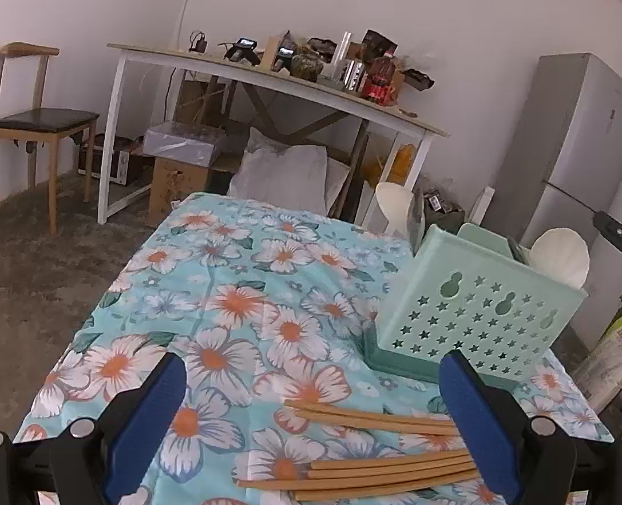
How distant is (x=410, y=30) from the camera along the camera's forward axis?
1.910m

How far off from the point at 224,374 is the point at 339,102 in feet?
3.219

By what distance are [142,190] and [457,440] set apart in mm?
1707

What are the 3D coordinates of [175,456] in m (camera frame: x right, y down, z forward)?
(-0.076, 0.112, 0.161)

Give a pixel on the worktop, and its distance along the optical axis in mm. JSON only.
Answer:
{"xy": [220, 300], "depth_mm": 295}

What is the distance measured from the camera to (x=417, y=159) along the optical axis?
106.9 cm

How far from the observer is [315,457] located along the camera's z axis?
19.3 cm

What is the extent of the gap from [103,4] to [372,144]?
6.070ft

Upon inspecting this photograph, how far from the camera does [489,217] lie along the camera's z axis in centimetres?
219.2

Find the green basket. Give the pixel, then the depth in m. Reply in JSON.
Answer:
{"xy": [472, 311], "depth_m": 0.274}

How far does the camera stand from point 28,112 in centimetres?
103.5

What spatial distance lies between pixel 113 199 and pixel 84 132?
358mm

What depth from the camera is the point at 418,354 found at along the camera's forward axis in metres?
0.298

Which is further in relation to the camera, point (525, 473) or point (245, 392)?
point (245, 392)

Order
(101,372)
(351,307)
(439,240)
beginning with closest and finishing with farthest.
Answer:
1. (101,372)
2. (439,240)
3. (351,307)

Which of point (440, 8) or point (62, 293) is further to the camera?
point (440, 8)

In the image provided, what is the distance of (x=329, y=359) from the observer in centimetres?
27.6

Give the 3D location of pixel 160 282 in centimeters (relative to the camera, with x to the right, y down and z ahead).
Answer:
(-13.9, 2.7, 30.5)

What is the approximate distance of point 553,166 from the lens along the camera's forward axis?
1.627 meters
